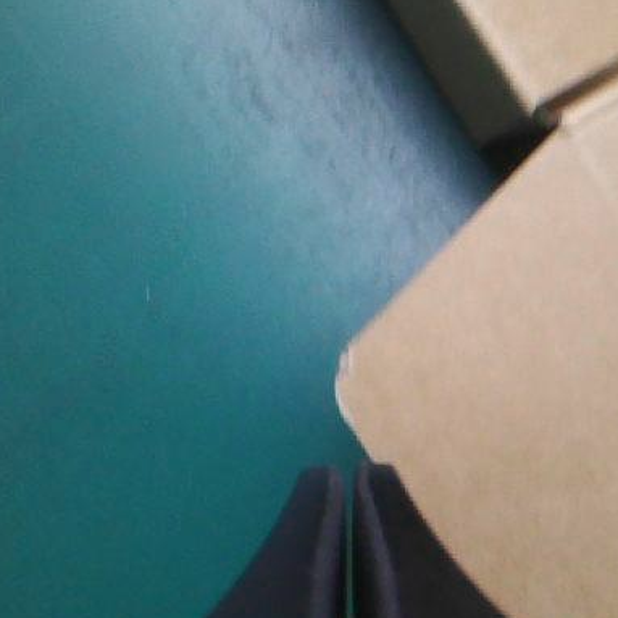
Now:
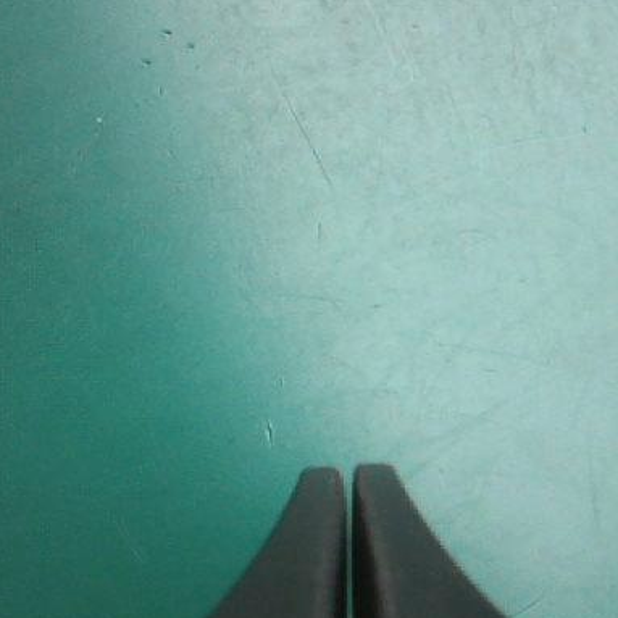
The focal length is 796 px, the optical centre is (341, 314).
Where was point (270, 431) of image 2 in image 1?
hidden
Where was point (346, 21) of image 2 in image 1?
[315, 171]
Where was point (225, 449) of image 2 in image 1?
hidden
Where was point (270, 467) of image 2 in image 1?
hidden
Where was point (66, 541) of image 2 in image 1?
out of view
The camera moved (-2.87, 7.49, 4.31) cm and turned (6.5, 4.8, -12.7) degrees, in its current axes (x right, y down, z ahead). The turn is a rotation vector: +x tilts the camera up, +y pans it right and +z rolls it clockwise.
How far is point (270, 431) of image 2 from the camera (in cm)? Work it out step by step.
Same point in image 1: hidden, so can't triangulate
Estimated depth ≈ 24.5 cm
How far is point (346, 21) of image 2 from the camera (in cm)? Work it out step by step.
Same point in image 1: (315, 171)
Lens distortion: small
With the camera's turn undone = (315, 171) rotated by (-6.5, -4.8, 12.7) degrees = (271, 252)
Shift in y = 252 - 21 = 231 px
Pixels from centre = 252 - 314 = -62 px
Depth = (focal length × move down - pixels from centre × move ahead) / shift = (796 × 7.49 - (-62) × 4.31) / 231 = (5962.04 - (-267.22)) / 231 = 6229.26 / 231 = 27.0 cm
